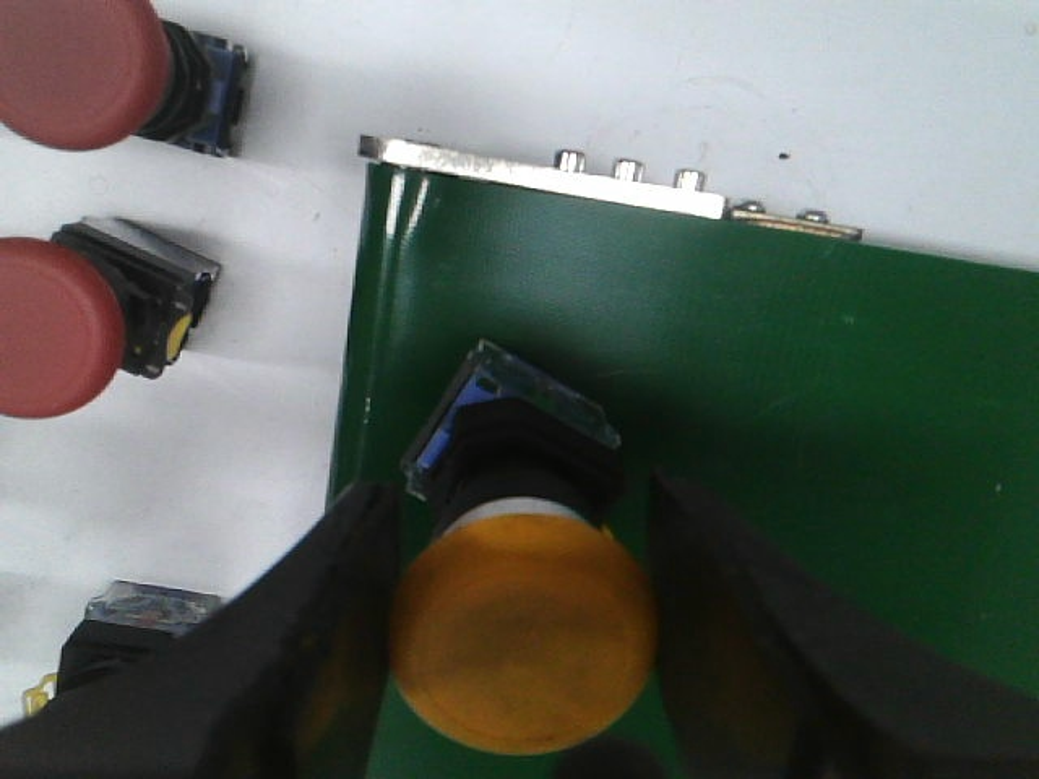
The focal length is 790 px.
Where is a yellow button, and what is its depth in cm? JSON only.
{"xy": [525, 617], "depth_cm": 10.7}
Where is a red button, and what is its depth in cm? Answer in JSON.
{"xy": [62, 328], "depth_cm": 16.4}
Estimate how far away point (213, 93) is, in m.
0.203
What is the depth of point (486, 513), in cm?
11.6
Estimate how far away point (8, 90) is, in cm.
15.5
